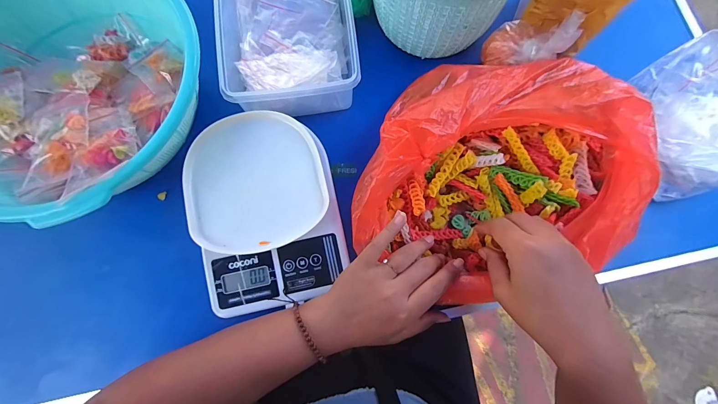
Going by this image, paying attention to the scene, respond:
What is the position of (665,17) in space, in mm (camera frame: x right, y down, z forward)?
(433, -261, 442)

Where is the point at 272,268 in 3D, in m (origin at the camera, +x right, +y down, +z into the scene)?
(-0.097, 0.075, 0.350)

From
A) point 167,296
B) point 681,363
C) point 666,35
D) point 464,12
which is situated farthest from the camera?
point 681,363

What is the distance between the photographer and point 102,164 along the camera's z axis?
1.050 ft

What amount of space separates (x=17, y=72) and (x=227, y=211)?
0.981 feet

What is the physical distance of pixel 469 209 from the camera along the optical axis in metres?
0.39

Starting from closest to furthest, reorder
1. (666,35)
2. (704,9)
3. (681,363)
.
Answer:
(666,35), (681,363), (704,9)

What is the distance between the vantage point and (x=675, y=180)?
0.36 meters

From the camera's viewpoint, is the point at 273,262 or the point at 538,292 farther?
the point at 273,262

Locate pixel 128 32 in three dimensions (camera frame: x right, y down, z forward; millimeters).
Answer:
(-305, -224, 413)

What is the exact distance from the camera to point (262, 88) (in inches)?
13.80

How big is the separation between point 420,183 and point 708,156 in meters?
0.30

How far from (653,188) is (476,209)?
157 millimetres

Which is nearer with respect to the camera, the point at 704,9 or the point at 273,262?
the point at 273,262

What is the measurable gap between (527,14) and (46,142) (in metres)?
0.56

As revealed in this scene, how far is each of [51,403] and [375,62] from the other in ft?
1.78

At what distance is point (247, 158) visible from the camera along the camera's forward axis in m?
0.36

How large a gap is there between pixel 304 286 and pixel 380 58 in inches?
12.37

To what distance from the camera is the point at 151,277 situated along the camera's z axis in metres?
0.37

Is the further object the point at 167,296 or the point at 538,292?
the point at 167,296

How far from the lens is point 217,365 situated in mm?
287

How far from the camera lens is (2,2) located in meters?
0.35

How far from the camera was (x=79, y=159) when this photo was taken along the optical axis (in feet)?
1.02
